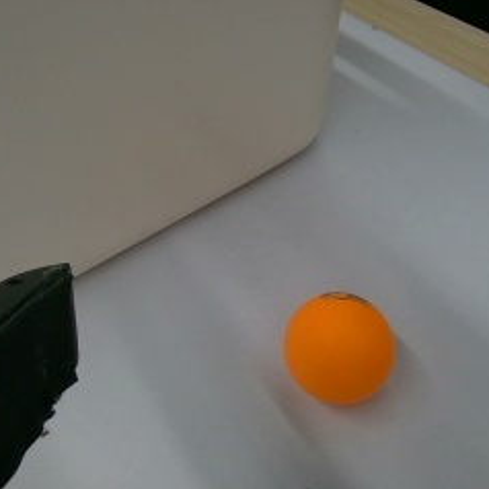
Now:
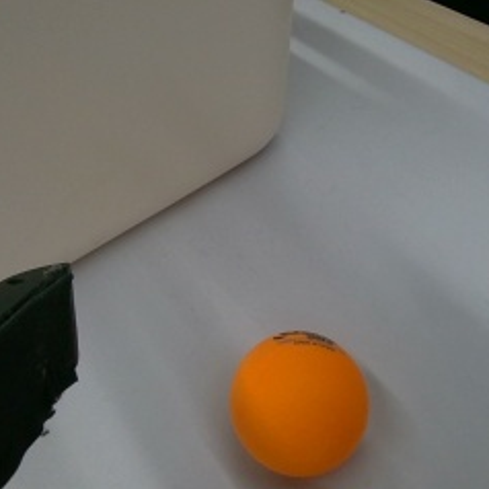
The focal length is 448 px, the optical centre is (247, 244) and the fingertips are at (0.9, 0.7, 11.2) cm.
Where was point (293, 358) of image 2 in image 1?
[336, 310]
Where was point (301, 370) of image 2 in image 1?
[342, 320]
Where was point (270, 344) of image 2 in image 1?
[317, 301]
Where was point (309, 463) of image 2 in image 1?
[344, 393]
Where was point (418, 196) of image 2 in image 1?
[440, 199]
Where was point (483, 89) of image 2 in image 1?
out of view
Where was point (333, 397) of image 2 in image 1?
[367, 341]
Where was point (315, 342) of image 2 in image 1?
[354, 299]
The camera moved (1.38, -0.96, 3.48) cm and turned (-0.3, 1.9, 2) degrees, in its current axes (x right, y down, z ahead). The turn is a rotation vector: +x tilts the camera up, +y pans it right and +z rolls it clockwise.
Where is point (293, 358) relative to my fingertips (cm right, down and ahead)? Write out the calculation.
Same point in image 1: (336, 310)
Lens distortion: small
With the camera's turn undone = (336, 310) rotated by (0.3, -1.9, -2) degrees = (323, 304)
Disparity in y = 304 − 358 = -54 px
Pixels from centre = 304 − 244 = 60 px
Depth = (focal length × move down − pixels from centre × move ahead) ÷ disparity = (448 × (-0.96) − 60 × 3.48) ÷ (-54) = (-430.08 − 208.8) ÷ (-54) = -638.88 ÷ (-54) = 11.8 cm
Right of the camera = (x − centre x) × depth ÷ focal length = (293 − 247) × 11.8 ÷ 448 = 1.2 cm
Down from the camera = (y − centre y) × depth ÷ focal length = (358 − 244) × 11.8 ÷ 448 = 3.0 cm
From the fingertips = (right, down, depth) − fingertips = (1.2, 3.0, 11.8) − (0.9, 0.7, 11.2) = (0.3, 2.3, 0.6) cm
Between the fingers? no
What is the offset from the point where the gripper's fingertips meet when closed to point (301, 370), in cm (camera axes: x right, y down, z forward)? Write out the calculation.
Same point in image 1: (342, 320)
Lens distortion: small
With the camera's turn undone = (342, 320) rotated by (0.3, -1.9, -2) degrees = (329, 314)
Disparity in y = 314 − 370 = -56 px
Pixels from centre = 314 − 244 = 70 px
Depth = (focal length × move down − pixels from centre × move ahead) ÷ disparity = (448 × (-0.96) − 70 × 3.48) ÷ (-56) = (-430.08 − 243.6) ÷ (-56) = -673.68 ÷ (-56) = 12.0 cm
Right of the camera = (x − centre x) × depth ÷ focal length = (301 − 247) × 12.0 ÷ 448 = 1.4 cm
Down from the camera = (y − centre y) × depth ÷ focal length = (370 − 244) × 12.0 ÷ 448 = 3.4 cm
From the fingertips = (right, down, depth) − fingertips = (1.4, 3.4, 12.0) − (0.9, 0.7, 11.2) = (0.5, 2.7, 0.8) cm
Between the fingers? no
